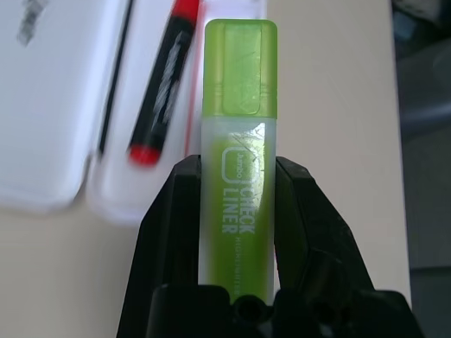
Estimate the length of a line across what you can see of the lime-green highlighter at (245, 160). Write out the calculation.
Real span ≈ 2.3 cm
Opposite edges: (201, 160), (274, 161)
Span in the image = √((274 - 201)² + (161 - 160)²) = 73 px
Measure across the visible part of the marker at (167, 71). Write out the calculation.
Real span ≈ 1.6 cm
Opposite edges: (153, 67), (180, 75)
Span in the image = √((180 - 153)² + (75 - 67)²) = 28 px
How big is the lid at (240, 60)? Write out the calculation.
Real span ≈ 3.3 cm
Opposite edges: (240, 20), (240, 116)
Span in the image = 116 - 20 = 96 px
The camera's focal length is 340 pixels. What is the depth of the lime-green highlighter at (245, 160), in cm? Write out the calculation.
Distance from the camera = focal length × real span / span in the image = 340 × 2.3 / 73 = 10.7 cm
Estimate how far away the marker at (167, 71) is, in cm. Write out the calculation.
Distance from the camera = focal length × real span / span in the image = 340 × 1.6 / 28 = 19.4 cm
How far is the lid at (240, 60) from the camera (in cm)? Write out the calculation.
Distance from the camera = focal length × real span / span in the image = 340 × 3.3 / 96 = 11.7 cm
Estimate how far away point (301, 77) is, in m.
0.21
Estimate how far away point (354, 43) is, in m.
0.21
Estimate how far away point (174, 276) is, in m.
0.07
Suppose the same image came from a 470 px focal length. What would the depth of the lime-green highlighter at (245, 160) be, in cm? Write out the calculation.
Distance from the camera = focal length × real span / span in the image = 470 × 2.3 / 73 = 14.8 cm
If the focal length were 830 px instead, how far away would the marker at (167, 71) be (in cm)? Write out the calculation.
Distance from the camera = focal length × real span / span in the image = 830 × 1.6 / 28 = 47.4 cm
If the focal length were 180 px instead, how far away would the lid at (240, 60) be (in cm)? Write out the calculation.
Distance from the camera = focal length × real span / span in the image = 180 × 3.3 / 96 = 6.2 cm
